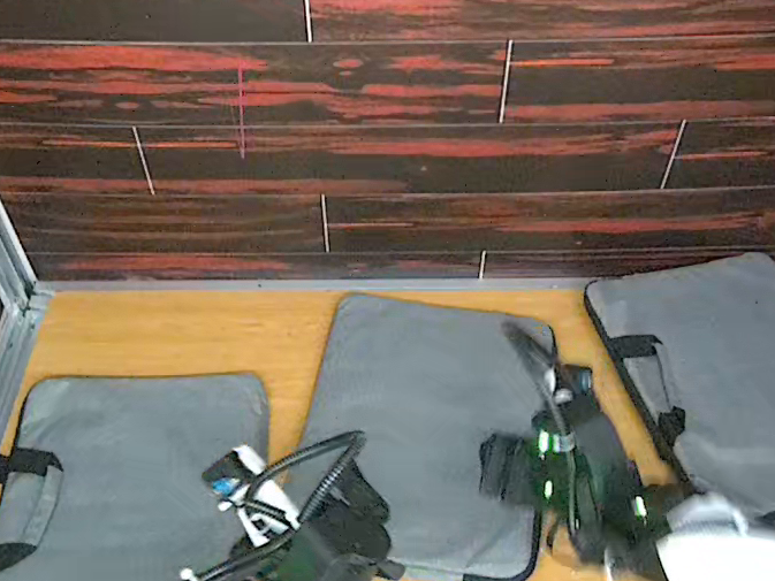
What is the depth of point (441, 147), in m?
1.059
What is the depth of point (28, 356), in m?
1.175
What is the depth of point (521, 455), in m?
0.799
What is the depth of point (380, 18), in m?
0.916
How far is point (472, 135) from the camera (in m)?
1.033
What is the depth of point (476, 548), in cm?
91.7
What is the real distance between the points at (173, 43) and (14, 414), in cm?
49.4
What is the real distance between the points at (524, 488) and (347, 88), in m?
0.512
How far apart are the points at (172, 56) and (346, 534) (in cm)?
62.4
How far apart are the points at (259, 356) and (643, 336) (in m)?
0.513
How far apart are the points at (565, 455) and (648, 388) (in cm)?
43.3
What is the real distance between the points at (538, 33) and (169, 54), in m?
0.414
